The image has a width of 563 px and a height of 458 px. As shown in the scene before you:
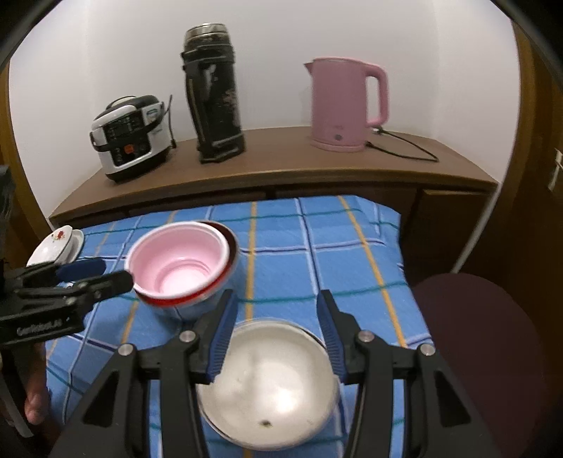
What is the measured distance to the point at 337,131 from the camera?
430 mm

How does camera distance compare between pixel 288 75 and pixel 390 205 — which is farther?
pixel 288 75

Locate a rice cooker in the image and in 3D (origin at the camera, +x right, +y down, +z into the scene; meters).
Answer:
[130, 141], at (-0.346, -0.240, 0.391)

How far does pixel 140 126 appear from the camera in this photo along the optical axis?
39.1cm

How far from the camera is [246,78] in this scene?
0.562m

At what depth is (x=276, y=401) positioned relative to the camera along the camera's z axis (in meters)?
0.153

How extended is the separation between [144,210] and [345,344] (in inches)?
19.33

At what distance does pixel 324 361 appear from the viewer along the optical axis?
145mm

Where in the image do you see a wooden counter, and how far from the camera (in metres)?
(282, 169), 0.392 metres

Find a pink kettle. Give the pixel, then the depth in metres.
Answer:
[345,106], 0.395 metres

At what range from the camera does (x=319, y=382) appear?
0.475 feet

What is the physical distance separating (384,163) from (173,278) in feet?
1.495

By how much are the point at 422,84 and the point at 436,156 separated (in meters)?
0.368

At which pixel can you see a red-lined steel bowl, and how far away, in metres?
(197, 303), 0.176 metres

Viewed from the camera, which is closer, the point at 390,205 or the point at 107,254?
the point at 107,254

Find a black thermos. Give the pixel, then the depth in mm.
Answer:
(215, 95), 362 mm

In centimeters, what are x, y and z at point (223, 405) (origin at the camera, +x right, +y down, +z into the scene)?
(-4.5, 14.3, 14.4)

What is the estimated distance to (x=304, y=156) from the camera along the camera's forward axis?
0.438 meters

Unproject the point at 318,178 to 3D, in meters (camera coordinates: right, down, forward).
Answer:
(0.083, -0.120, 0.395)

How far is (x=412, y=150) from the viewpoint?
0.487 meters

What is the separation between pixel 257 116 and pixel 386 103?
43.9cm

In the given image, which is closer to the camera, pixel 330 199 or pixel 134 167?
pixel 330 199

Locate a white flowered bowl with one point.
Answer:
(53, 243)
